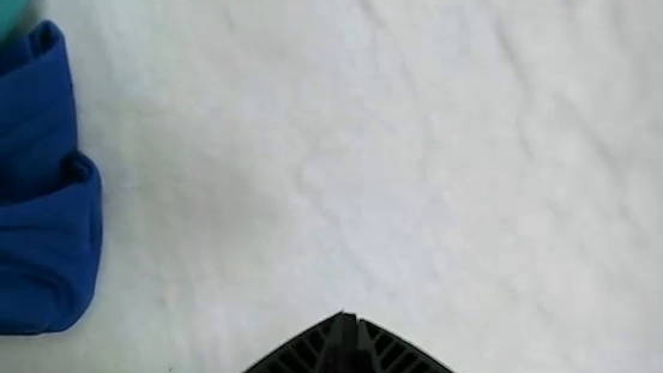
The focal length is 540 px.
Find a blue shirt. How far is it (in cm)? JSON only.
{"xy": [42, 194], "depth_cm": 14.6}
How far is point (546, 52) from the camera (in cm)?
15.1
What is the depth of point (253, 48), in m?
0.15
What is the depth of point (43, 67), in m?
0.13
